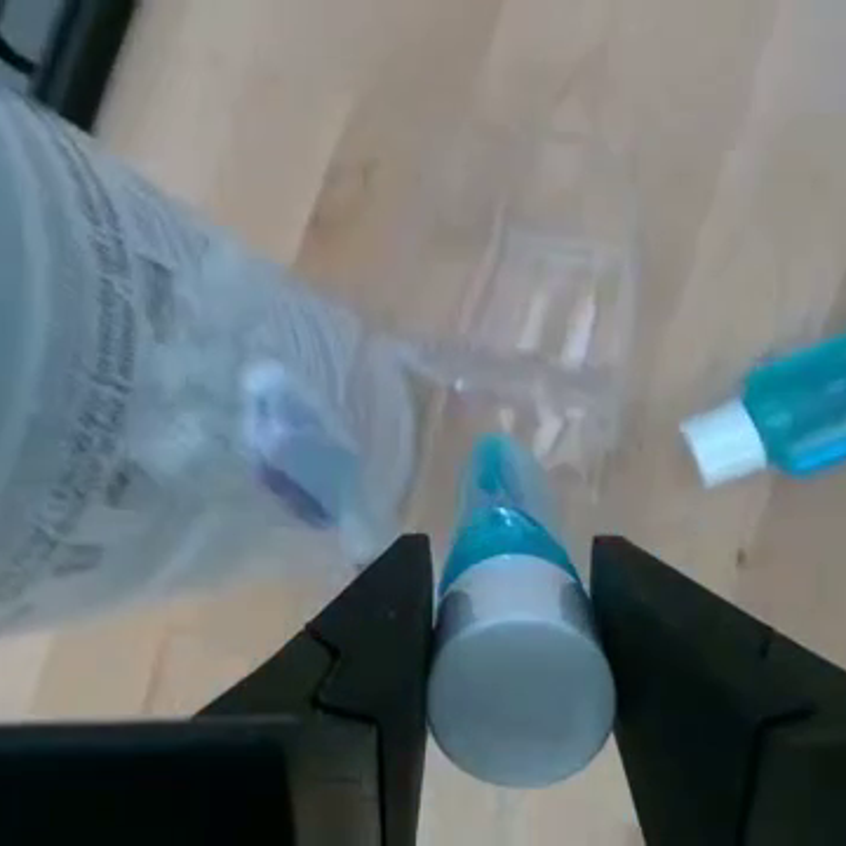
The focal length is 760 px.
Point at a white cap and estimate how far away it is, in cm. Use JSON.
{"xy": [720, 433], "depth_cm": 23.0}
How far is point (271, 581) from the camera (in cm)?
28.2
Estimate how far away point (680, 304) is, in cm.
25.4
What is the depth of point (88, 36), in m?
0.305
